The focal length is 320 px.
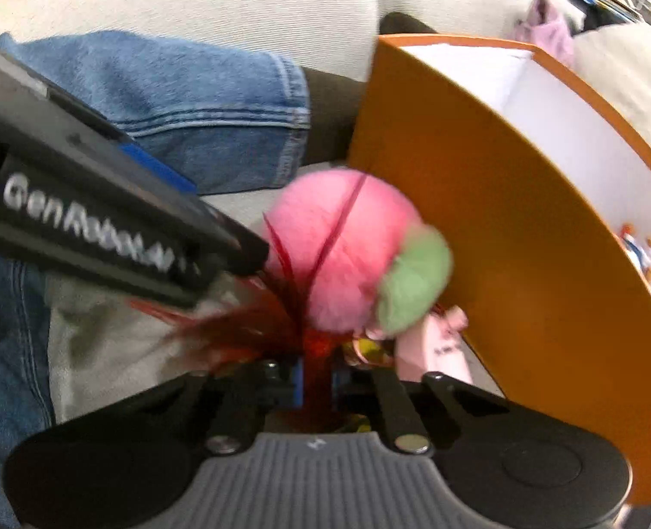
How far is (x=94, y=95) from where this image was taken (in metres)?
0.137

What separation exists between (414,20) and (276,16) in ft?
0.517

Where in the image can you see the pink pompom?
[341,252]

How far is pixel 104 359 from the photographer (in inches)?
6.26

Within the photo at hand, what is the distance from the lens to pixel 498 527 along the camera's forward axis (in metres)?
0.031

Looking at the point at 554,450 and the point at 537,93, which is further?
the point at 537,93

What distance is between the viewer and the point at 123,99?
0.482 feet

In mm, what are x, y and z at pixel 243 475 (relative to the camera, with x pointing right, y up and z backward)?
(-14, -37, -46)

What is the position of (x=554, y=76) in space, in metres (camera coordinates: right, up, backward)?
(0.208, 0.173, -0.199)

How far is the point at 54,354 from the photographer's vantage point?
0.153 meters

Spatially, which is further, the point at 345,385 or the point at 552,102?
the point at 552,102

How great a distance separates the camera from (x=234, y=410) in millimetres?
64

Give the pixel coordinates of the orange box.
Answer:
[517,264]

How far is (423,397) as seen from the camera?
77 millimetres

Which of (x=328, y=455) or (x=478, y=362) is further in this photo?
(x=478, y=362)

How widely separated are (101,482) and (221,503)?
0.076 ft

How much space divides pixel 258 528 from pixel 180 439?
0.027m

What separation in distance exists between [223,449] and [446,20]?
1.557ft

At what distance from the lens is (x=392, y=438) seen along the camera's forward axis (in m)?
0.057
